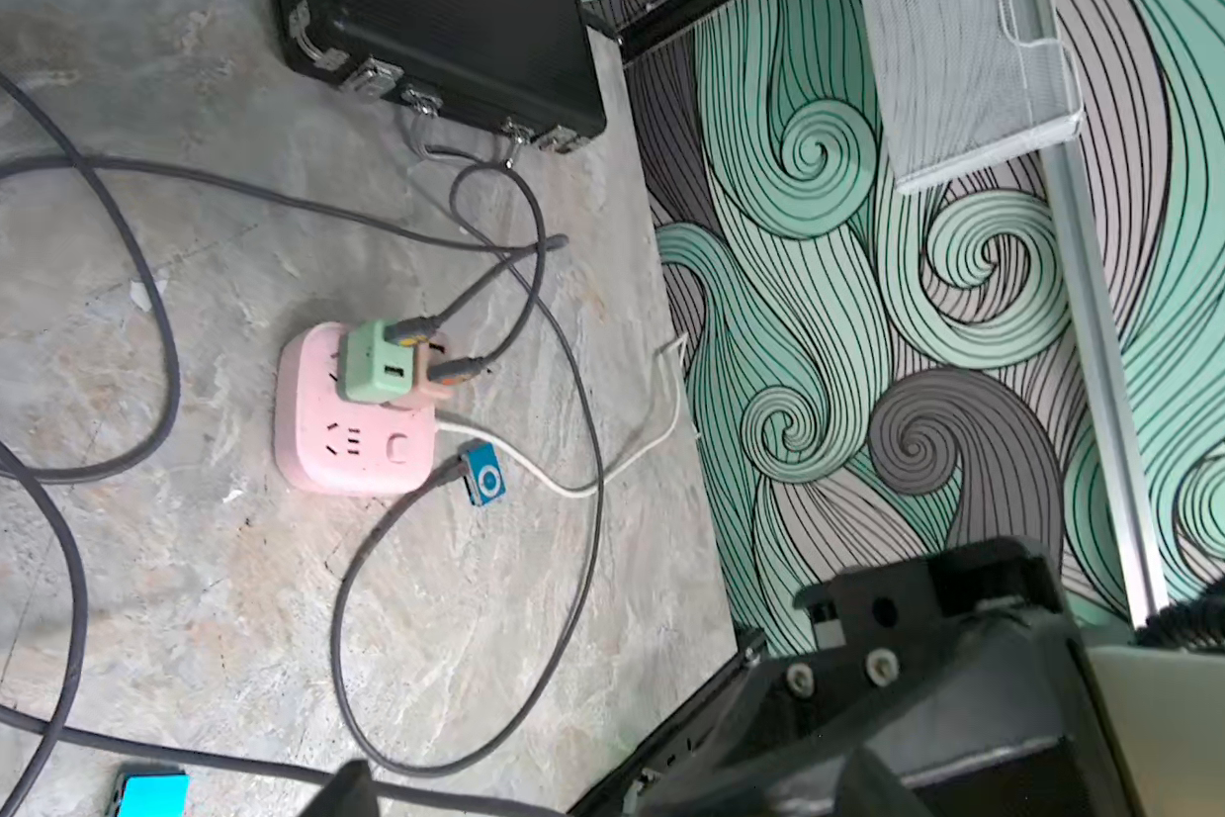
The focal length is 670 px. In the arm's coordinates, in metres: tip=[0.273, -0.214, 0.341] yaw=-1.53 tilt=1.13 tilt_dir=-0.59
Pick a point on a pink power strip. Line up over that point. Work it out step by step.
Pink power strip: at (340, 428)
Where the gripper would land: (20, 696)
Error right in the picture ≈ 0.115 m
Error up in the picture ≈ 0.136 m
Picture right, in the arm's axes = (cos(yaw), sin(yaw)) = (cos(-1.53), sin(-1.53)) = (0.041, -0.999)
Picture up, in the arm's axes = (-sin(yaw), cos(yaw)) = (0.999, 0.041)
Move = error right × picture right + error up × picture up = 0.115 × (0.041, -0.999) + 0.136 × (0.999, 0.041) = (0.141, -0.109) m
New position = tip + move = (0.273, -0.214) + (0.141, -0.109) = (0.414, -0.323) m
Distance to move = √(0.141² + (-0.109)²) = 0.178 m
Lined up already (within 0.02 m)? 0.178 ≥ 0.02, so no
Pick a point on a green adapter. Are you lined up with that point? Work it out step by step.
Green adapter: at (374, 367)
Where the gripper would land: (20, 696)
Error right in the picture ≈ 0.107 m
Error up in the picture ≈ 0.160 m
Picture right, in the arm's axes = (cos(yaw), sin(yaw)) = (cos(-1.53), sin(-1.53)) = (0.041, -0.999)
Picture up, in the arm's axes = (-sin(yaw), cos(yaw)) = (0.999, 0.041)
Move = error right × picture right + error up × picture up = 0.107 × (0.041, -0.999) + 0.160 × (0.999, 0.041) = (0.164, -0.100) m
New position = tip + move = (0.273, -0.214) + (0.164, -0.100) = (0.437, -0.314) m
Distance to move = √(0.164² + (-0.100)²) = 0.192 m
Lined up (within 0.02 m)? 0.192 ≥ 0.02, so no
